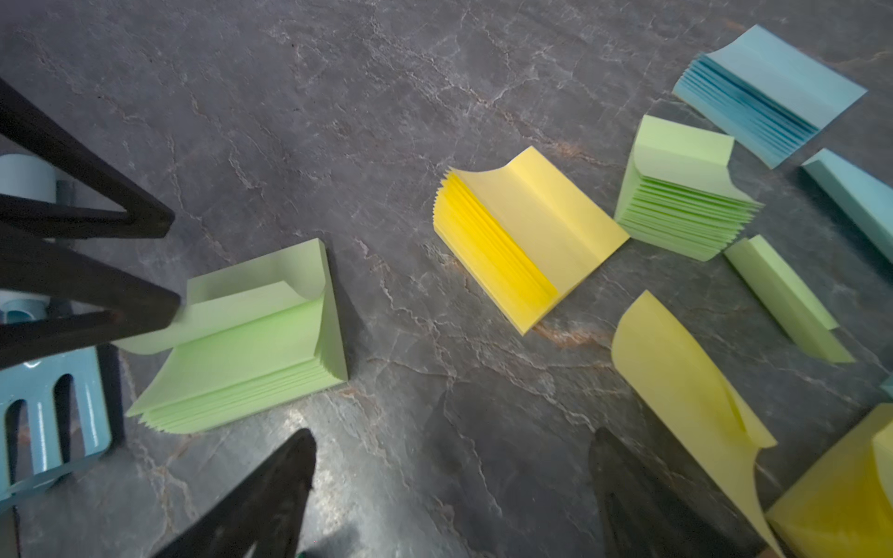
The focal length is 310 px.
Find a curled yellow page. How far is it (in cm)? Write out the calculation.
Position in the image: (662, 361)
Endpoints: (685, 447), (741, 398)
Size in the image = √((741 - 685)² + (447 - 398)²) = 74 px
Physical size ≈ 3.3 cm
Distance from the camera = focal length · physical size / size in the image = 310 · 3.3 / 74 = 13.8 cm
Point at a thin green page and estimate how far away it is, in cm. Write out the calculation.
Position in the image: (776, 285)
Endpoints: (775, 317), (809, 289)
Size in the image = √((809 - 775)² + (317 - 289)²) = 44 px
Physical size ≈ 2.2 cm
Distance from the camera = focal length · physical size / size in the image = 310 · 2.2 / 44 = 15.5 cm
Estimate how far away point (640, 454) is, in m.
0.142
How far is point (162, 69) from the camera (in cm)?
25.2
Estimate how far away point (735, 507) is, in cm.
13.3
